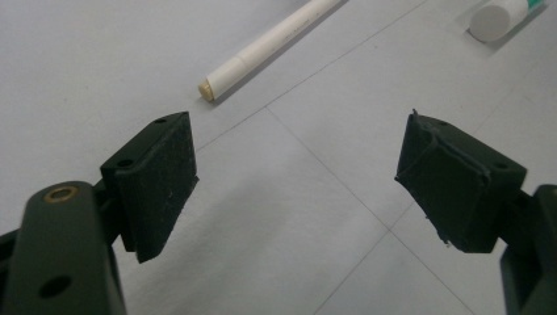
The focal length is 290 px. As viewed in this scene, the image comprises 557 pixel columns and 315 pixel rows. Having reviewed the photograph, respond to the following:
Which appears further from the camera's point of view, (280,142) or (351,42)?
(351,42)

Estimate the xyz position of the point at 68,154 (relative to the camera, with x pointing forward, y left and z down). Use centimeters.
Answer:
(13.7, 10.2, -0.2)

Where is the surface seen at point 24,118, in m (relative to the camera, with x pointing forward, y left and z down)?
(0.143, 0.128, -0.020)

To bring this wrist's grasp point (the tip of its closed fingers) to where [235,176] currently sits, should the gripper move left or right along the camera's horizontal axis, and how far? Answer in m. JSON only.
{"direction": "left", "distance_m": 0.026}

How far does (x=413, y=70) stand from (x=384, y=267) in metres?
0.131

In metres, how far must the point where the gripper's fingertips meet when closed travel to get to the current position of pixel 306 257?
0.054

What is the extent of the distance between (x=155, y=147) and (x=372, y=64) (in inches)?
6.13

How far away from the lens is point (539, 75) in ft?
0.657

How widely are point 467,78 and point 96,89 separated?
0.759ft

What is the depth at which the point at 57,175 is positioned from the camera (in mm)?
132

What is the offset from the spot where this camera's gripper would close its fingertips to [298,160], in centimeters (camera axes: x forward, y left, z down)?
(4.2, -0.6, 0.6)

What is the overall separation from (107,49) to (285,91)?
0.110m

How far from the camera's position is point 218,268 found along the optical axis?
122mm

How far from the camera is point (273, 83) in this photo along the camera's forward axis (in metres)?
0.172

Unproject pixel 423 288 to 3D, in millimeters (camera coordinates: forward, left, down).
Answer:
(128, -65, 59)

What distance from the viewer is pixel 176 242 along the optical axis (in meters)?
0.125

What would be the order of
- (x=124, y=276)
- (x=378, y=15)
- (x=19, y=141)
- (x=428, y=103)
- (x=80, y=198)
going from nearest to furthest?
(x=80, y=198) → (x=124, y=276) → (x=19, y=141) → (x=428, y=103) → (x=378, y=15)

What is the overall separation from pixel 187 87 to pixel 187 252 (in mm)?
92

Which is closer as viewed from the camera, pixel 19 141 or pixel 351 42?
pixel 19 141

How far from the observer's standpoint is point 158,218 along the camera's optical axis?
0.264ft

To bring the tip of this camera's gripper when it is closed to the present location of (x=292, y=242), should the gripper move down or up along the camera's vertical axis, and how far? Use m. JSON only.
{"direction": "down", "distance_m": 0.043}

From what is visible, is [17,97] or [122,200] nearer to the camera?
[122,200]

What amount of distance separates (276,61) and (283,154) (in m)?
0.066

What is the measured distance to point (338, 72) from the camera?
18.1 cm

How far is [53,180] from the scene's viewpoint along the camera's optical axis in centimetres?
13.1

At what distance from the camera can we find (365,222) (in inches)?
5.47

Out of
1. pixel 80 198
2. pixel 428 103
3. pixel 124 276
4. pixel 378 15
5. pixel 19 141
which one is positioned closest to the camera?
pixel 80 198
